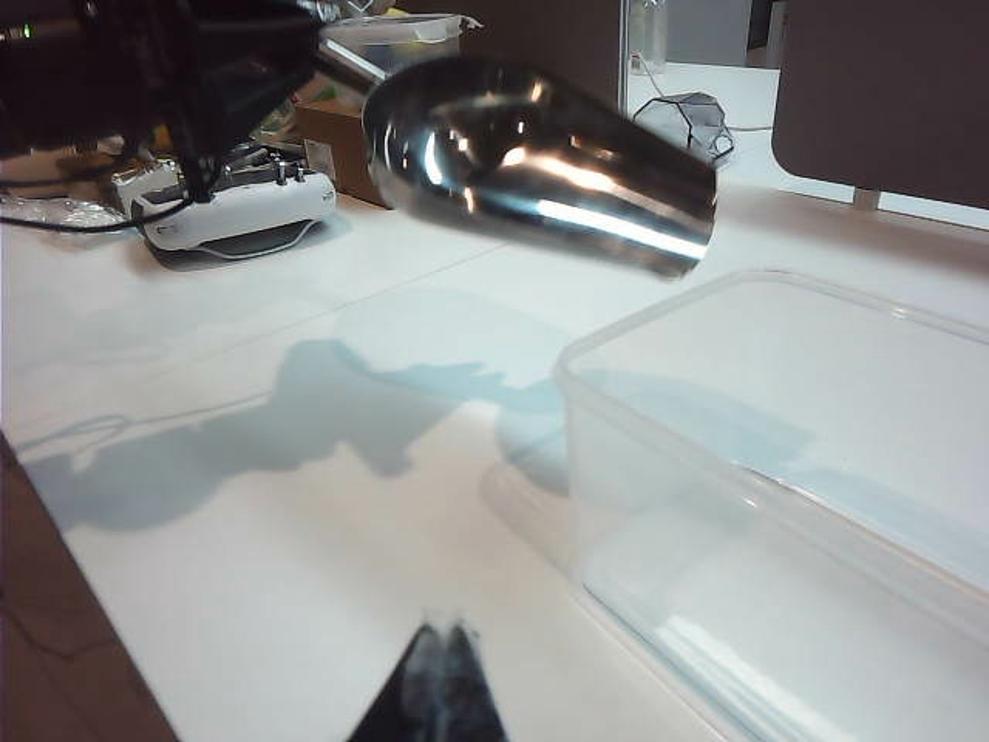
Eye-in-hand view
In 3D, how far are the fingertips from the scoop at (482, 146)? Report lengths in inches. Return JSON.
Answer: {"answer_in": 8.3}
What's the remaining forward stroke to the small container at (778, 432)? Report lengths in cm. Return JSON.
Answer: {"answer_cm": 22.6}
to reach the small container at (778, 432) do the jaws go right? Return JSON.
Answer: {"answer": true}
